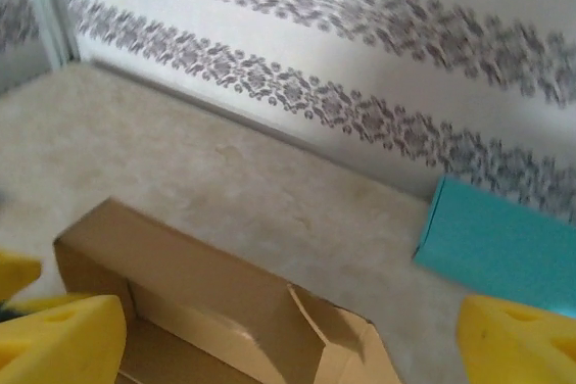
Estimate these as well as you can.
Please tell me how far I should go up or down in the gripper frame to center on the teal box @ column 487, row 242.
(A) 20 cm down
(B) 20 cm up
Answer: A
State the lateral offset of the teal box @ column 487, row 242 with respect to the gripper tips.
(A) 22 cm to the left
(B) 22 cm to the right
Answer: B
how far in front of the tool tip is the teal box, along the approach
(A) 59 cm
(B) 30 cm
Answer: B
